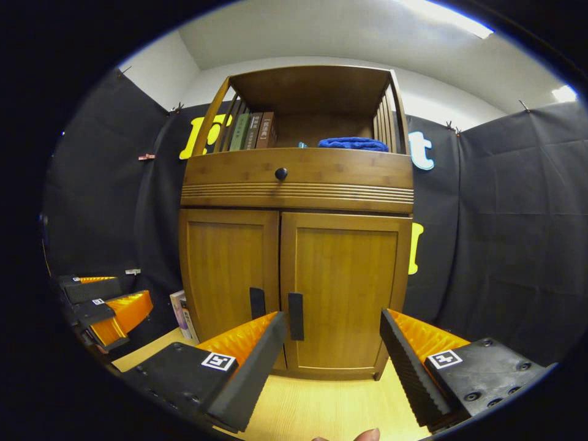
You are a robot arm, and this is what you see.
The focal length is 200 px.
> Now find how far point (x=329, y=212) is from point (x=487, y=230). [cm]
96.9 cm
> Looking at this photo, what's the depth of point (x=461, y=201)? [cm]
87.6 cm
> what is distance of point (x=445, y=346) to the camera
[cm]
5.8 cm
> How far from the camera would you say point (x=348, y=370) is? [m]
0.372 m
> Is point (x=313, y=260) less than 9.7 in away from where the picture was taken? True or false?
false
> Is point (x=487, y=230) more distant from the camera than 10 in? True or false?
true
